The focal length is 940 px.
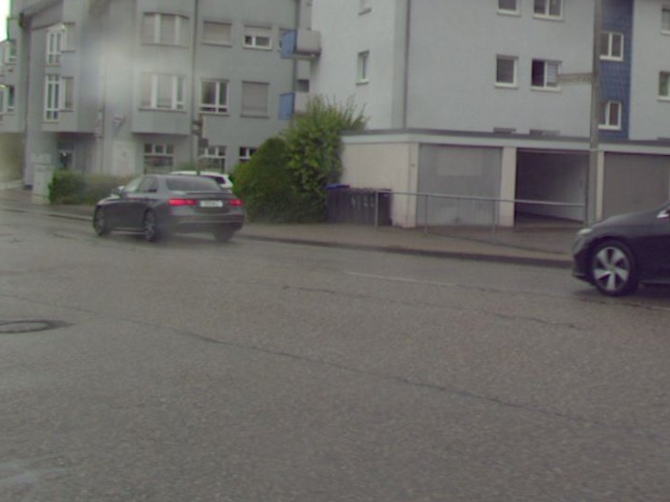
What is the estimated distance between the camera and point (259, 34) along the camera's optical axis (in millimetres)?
48265

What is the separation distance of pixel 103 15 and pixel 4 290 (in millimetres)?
39365

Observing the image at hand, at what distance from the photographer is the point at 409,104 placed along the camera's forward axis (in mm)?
32252

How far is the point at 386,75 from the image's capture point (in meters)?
32.5

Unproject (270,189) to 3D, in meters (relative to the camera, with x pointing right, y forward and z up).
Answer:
(-1.79, 27.78, 1.76)

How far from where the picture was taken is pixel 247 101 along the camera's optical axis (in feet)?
159

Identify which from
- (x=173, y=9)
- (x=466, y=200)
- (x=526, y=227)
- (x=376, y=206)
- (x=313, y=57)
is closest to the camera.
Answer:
(x=466, y=200)

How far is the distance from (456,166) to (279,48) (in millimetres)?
19751

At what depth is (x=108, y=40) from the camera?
4621cm

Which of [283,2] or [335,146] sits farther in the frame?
[283,2]

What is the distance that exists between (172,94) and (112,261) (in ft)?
101

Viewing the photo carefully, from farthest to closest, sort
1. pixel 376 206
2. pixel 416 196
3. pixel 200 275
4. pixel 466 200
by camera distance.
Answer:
pixel 376 206 > pixel 416 196 > pixel 466 200 > pixel 200 275

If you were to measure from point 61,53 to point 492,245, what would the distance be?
3853 cm

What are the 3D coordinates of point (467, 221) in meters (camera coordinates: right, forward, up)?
(3.35, 23.69, 0.71)

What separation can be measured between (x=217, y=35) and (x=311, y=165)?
22162mm

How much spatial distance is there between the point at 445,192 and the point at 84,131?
32303mm

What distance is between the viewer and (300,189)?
28515 millimetres

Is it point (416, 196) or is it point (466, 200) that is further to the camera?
point (416, 196)

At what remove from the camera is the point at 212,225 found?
1949 cm

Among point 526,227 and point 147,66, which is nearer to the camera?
point 526,227

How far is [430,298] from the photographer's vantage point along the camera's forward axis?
10.9 m

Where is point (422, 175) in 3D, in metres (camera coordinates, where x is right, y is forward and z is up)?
(2.15, 23.22, 1.81)

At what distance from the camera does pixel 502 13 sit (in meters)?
33.1
